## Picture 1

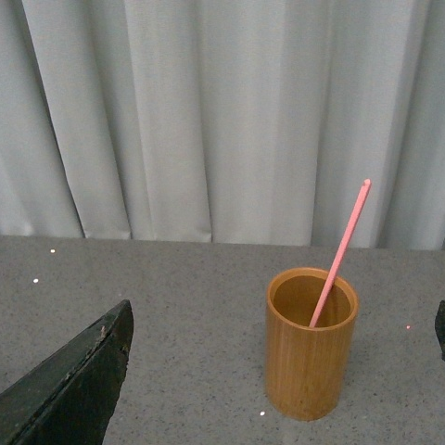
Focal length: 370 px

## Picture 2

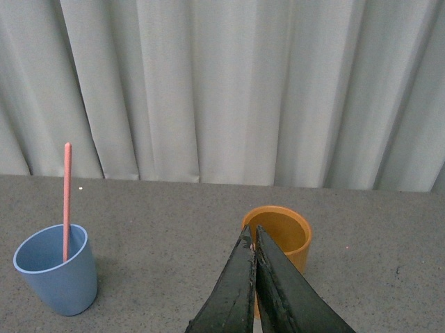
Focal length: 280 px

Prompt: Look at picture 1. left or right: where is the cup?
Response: right

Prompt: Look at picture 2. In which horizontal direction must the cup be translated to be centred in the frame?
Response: right

